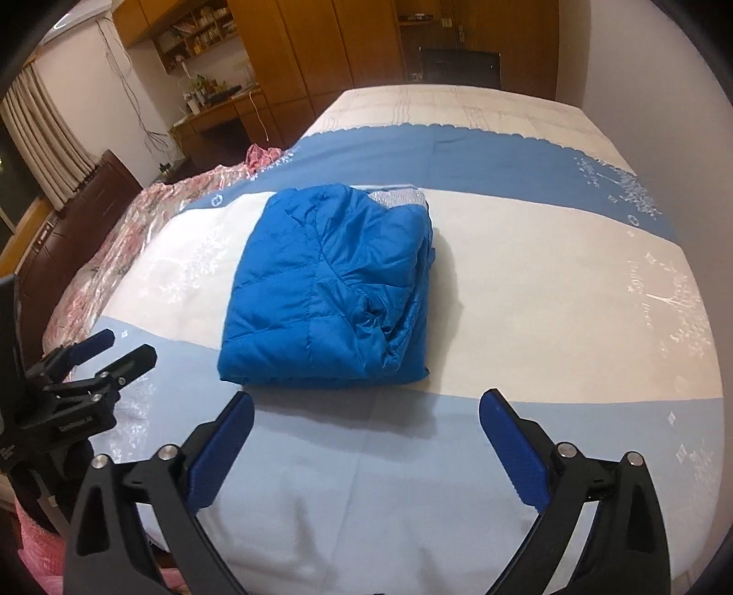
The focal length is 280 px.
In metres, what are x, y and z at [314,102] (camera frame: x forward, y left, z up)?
(1.712, 0.397, 1.612)

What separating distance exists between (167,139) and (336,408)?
3022 mm

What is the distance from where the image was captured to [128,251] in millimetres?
1205

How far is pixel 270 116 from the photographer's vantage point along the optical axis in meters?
1.823

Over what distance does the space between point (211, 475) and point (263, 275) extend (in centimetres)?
27.1

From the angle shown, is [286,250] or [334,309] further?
[286,250]

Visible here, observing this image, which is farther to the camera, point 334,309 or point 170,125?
point 170,125

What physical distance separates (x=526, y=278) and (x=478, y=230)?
0.107m

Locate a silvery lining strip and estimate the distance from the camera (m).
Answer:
[398, 197], 0.349 m

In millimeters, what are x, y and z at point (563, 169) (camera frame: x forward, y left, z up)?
(461, -451, 322)

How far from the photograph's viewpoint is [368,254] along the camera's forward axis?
0.924 ft

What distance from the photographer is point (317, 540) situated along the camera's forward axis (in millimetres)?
229

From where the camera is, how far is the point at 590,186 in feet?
1.393

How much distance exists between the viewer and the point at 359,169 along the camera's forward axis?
0.531m

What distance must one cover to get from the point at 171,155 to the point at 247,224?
8.461 ft

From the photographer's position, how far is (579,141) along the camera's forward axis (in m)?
0.531

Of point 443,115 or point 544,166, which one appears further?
point 443,115

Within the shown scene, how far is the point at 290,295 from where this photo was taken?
0.283m
